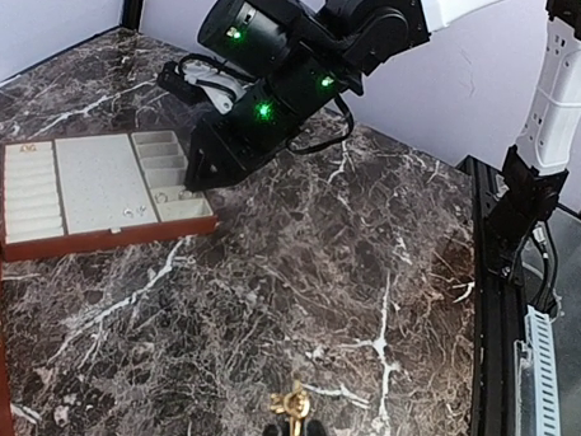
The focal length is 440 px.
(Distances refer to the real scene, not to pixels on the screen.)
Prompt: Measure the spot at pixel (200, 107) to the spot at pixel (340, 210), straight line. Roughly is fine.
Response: ~25 centimeters.

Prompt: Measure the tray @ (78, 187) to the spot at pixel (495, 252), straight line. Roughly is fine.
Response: ~52 centimeters.

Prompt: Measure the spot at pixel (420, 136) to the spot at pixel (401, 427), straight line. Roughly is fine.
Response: ~58 centimeters.

